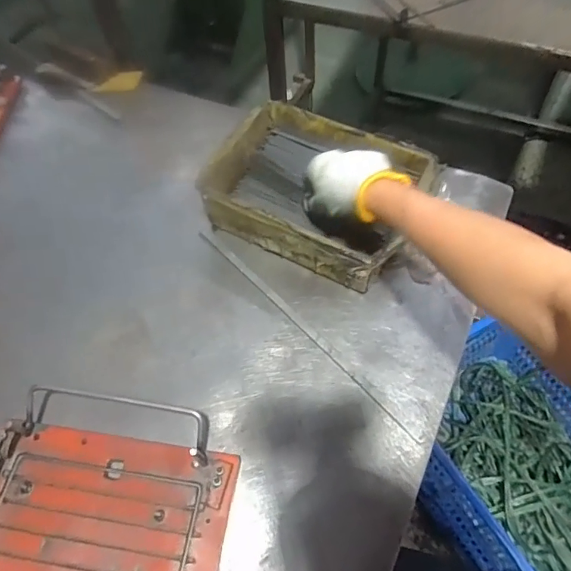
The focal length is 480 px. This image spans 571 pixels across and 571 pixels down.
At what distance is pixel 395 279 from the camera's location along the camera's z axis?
564 mm

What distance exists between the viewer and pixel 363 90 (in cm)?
175.2

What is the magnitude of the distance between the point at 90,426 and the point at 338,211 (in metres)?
0.33

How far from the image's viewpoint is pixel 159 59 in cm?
178.6

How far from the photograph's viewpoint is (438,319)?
540 millimetres

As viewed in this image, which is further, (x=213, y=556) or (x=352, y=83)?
(x=352, y=83)

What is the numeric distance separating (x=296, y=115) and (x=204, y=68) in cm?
143.3

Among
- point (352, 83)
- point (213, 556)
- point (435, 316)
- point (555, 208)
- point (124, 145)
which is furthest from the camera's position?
point (352, 83)

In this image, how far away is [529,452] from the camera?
1043 mm

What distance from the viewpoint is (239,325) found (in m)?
0.54

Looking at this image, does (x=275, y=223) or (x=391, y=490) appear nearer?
(x=391, y=490)

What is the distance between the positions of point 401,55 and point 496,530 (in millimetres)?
1753

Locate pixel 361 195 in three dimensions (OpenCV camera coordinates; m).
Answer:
(0.070, -0.083, 0.441)

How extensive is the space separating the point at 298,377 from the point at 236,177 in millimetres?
262

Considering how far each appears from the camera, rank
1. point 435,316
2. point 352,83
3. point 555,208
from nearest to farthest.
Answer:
point 435,316
point 555,208
point 352,83

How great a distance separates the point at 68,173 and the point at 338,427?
509 millimetres

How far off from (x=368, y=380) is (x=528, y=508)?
730 millimetres

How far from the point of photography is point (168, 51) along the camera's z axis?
5.860 feet

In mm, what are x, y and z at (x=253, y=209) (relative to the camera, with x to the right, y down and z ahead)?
(-36, -85, 532)

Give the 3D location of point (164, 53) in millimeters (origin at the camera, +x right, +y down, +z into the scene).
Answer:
(-450, -863, 1783)

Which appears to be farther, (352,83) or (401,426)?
(352,83)

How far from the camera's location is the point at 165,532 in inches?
16.77

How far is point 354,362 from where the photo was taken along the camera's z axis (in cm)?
51.3
